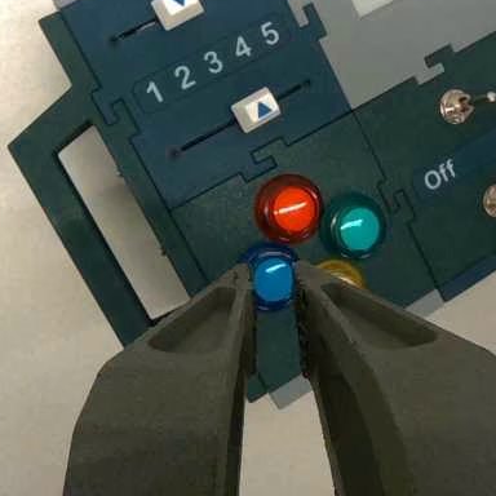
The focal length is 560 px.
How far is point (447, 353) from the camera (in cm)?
6.9
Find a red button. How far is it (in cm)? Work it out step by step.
Pixel: (288, 198)
Endpoints: (288, 175), (288, 242)
Apparent size = 242 - 175 = 67 px
Actual size ≈ 3.1 cm
Distance from the camera = focal length × actual size / apparent size = 560 × 3.1 / 67 = 25.9 cm
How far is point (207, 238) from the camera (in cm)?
25.8
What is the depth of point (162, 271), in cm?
33.9
